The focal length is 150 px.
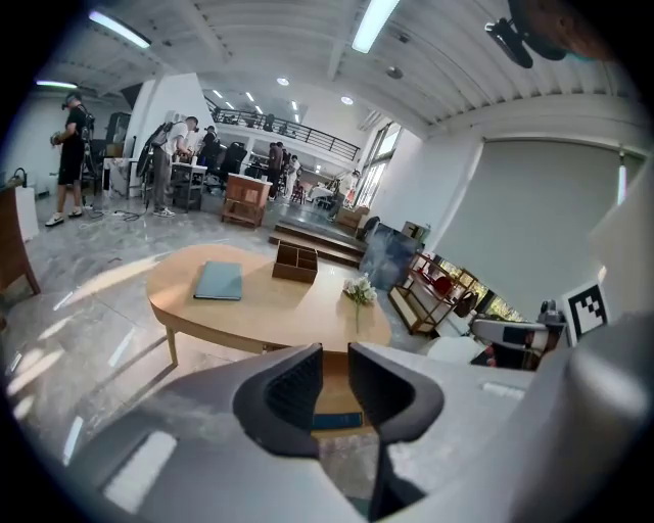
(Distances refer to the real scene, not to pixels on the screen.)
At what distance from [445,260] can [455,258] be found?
19.4 cm

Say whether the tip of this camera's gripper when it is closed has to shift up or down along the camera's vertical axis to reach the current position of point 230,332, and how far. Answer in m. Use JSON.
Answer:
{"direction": "down", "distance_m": 0.121}

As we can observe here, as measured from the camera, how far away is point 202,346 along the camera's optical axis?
59.6cm

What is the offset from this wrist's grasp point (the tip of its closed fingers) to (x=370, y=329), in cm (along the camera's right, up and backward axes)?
(13.9, -19.0, -44.9)

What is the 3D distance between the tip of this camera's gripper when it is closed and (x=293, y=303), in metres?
0.46

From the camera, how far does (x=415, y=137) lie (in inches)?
91.30

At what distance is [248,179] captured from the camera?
1850 mm

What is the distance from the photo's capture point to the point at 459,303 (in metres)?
1.20

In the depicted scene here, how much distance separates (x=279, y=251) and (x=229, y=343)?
417 millimetres

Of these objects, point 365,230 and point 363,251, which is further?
point 365,230

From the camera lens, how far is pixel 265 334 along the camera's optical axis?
38.6 cm

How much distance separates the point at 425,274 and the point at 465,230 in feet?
2.29

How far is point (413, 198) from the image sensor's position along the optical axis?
7.237 ft

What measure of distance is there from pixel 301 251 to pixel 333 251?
5.494ft

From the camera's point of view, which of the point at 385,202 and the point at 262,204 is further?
the point at 385,202

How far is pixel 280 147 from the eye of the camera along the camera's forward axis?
3055 mm

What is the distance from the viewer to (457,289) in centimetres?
137.7

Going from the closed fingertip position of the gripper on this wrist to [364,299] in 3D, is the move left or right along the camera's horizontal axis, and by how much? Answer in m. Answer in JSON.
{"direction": "right", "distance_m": 0.143}

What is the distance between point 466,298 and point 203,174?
3934 millimetres

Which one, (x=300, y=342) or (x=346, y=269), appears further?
(x=346, y=269)

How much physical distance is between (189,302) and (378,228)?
2.11 metres

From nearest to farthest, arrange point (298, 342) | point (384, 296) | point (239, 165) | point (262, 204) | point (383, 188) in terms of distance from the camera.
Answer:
1. point (298, 342)
2. point (384, 296)
3. point (262, 204)
4. point (239, 165)
5. point (383, 188)

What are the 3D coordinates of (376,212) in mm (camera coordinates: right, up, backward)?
(992, 1194, -3261)

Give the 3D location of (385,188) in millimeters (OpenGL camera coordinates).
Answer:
(1199, 1746, -3126)

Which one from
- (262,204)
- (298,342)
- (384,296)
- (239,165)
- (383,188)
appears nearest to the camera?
(298,342)

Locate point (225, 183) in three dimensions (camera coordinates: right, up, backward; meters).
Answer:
(-2.194, 1.713, -2.573)

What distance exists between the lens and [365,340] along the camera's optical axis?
50.1 centimetres
